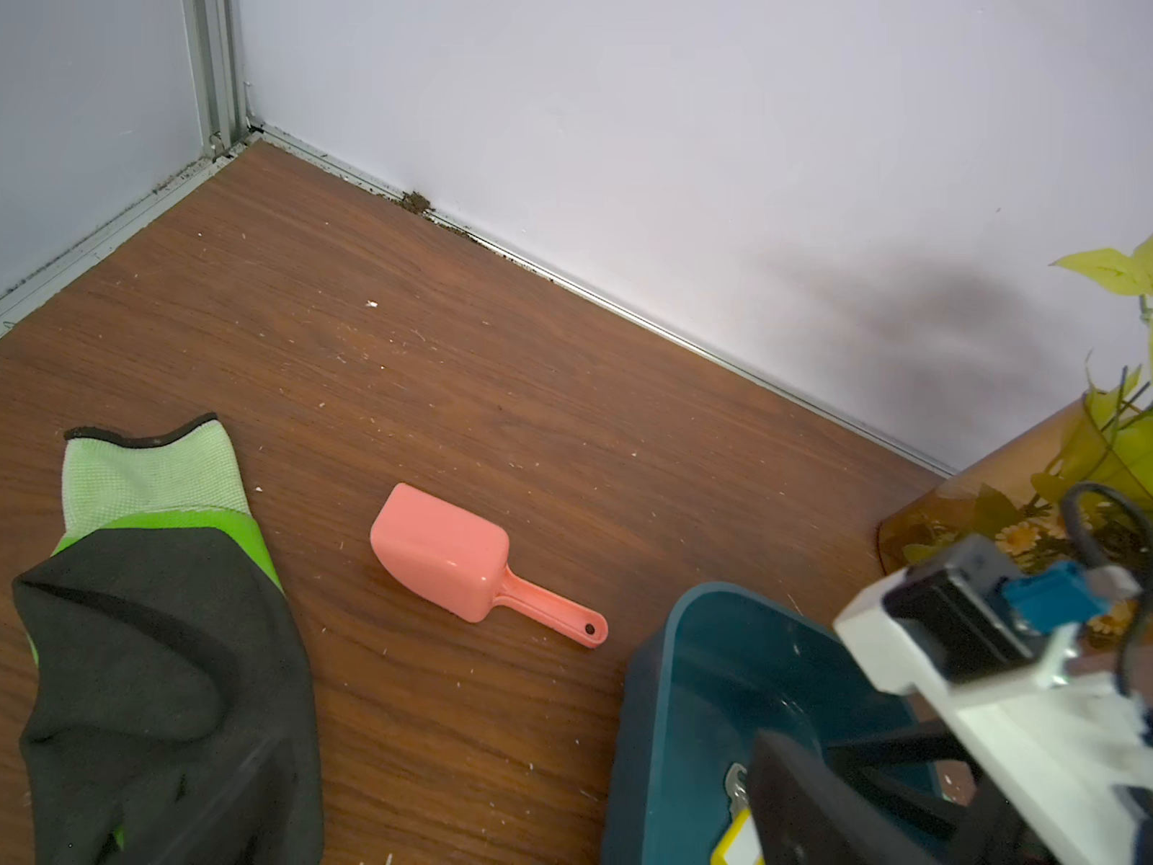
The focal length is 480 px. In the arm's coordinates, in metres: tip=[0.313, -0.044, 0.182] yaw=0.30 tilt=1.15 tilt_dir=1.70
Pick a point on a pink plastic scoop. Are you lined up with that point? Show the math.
Pink plastic scoop: at (440, 548)
Where the gripper would land if lowered straight down: (377, 810)
Gap right in the image: about 0.011 m
Gap up in the image: about 0.111 m
Image right, in the arm's axes = (cos(yaw), sin(yaw)) = (cos(0.30), sin(0.30)) = (0.955, 0.296)
Image up, in the arm's axes = (-sin(yaw), cos(yaw)) = (-0.296, 0.955)
Move = gap right * image right + gap up * image up = 0.011 * (0.955, 0.296) + 0.111 * (-0.296, 0.955) = (-0.022, 0.109) m
Goal = tip + move = (0.313, -0.044) + (-0.022, 0.109) = (0.291, 0.065) m
Distance to move = sqrt((-0.022)^2 + 0.109^2) = 0.111 m
Lined up (within 0.02 m)? 0.111 >= 0.02, so no
